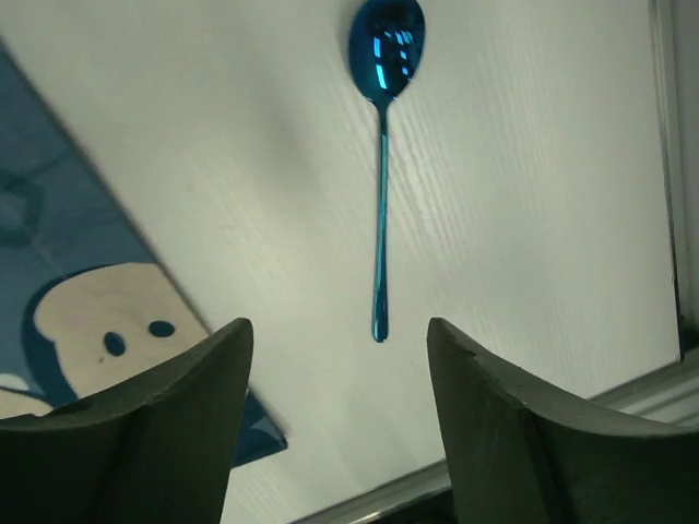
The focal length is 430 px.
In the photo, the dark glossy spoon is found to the right of the gripper.
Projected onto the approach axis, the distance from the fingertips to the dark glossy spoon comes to 14 centimeters.
